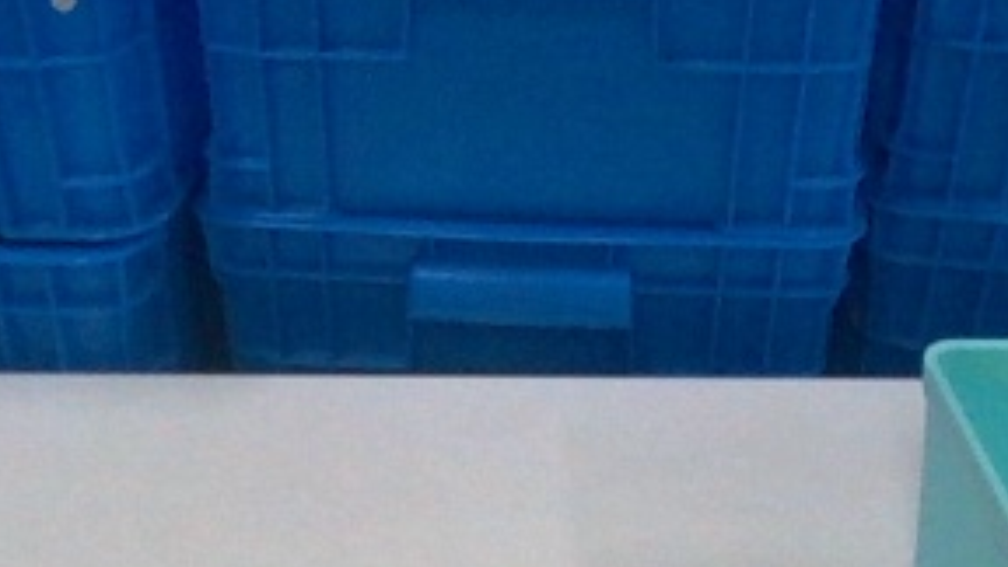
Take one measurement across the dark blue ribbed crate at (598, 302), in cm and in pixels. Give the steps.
Real size: about 29.1 cm
Endpoints: (222, 288), (831, 311)
Size in pixels = sqrt((831 - 222)^2 + (311 - 288)^2) = 609 px
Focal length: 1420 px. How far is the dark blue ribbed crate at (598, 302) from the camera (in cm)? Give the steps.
Depth = focal length * real size / size in pixels = 1420 * 29.1 / 609 = 67.9 cm
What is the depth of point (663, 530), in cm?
53.7
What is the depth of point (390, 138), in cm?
63.8
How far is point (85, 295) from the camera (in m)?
0.632
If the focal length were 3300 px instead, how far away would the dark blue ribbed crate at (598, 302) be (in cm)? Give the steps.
Depth = focal length * real size / size in pixels = 3300 * 29.1 / 609 = 157.7 cm
